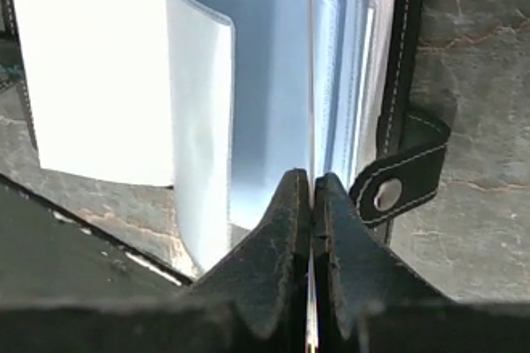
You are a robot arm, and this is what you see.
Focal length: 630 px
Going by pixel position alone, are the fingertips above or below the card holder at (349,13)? Below
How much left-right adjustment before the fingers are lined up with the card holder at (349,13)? Right by 0.011 m
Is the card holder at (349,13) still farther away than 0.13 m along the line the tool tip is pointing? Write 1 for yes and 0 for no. 0
